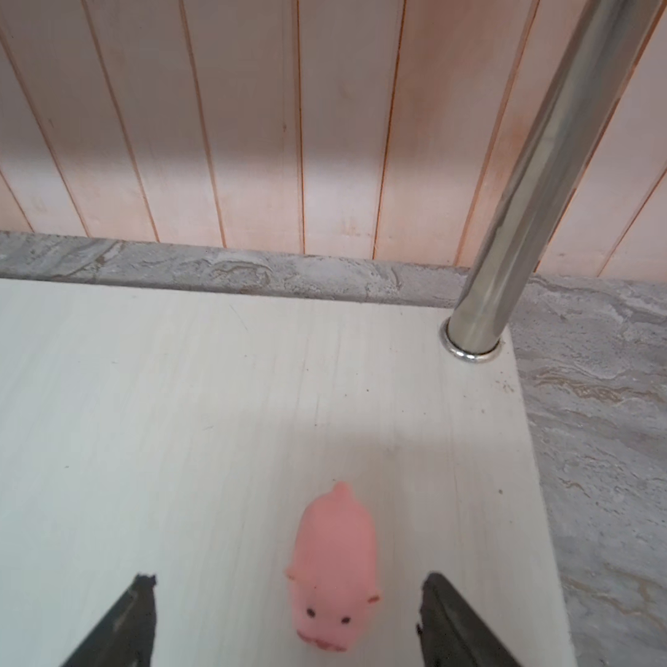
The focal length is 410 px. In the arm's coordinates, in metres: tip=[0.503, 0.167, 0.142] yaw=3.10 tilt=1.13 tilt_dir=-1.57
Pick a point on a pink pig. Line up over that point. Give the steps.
Pink pig: at (335, 556)
Going straight down, the gripper lands at: (306, 631)
Error right in the picture ≈ 0.010 m
Error up in the picture ≈ 0.020 m
Picture right, in the arm's axes = (cos(yaw), sin(yaw)) = (cos(3.10), sin(3.10)) = (-0.999, 0.042)
Picture up, in the arm's axes = (-sin(yaw), cos(yaw)) = (-0.042, -0.999)
Move = error right × picture right + error up × picture up = 0.010 × (-0.999, 0.042) + 0.020 × (-0.042, -0.999) = (-0.011, -0.020) m
New position = tip + move = (0.503, 0.167) + (-0.011, -0.020) = (0.492, 0.147) m
Length of the move = √((-0.011)² + (-0.020)²) = 0.023 m
Lined up before the move (within 0.02 m)? 0.023 ≥ 0.02, so no
